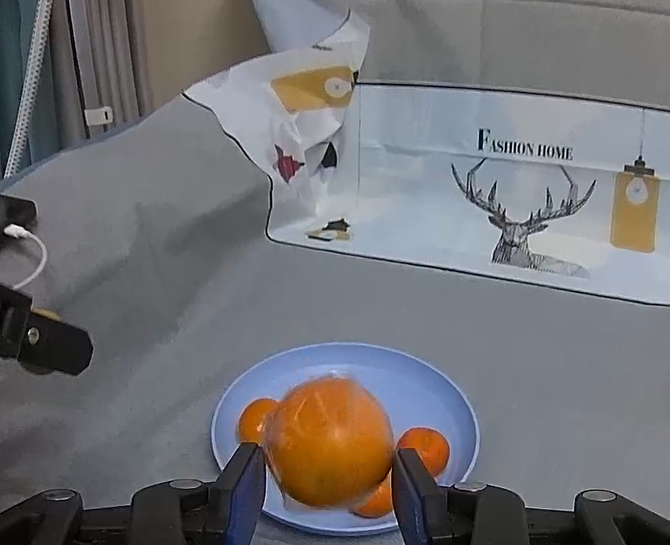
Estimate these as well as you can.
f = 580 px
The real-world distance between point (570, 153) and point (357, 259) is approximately 30.7 centimeters.
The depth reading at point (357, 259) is 68.2 centimeters.
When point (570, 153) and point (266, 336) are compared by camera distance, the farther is point (570, 153).
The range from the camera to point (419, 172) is 77.6 centimeters.
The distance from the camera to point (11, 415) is 36.7 centimeters.
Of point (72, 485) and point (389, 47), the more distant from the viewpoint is point (389, 47).
